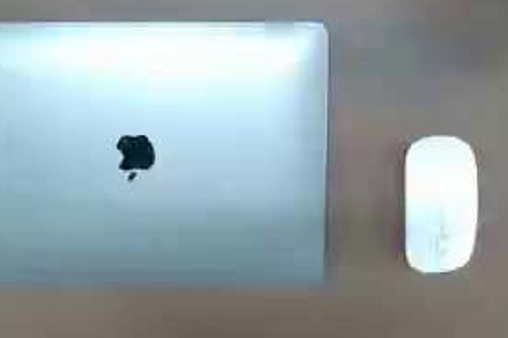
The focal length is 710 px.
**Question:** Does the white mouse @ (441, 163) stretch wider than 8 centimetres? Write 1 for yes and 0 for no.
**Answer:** 0

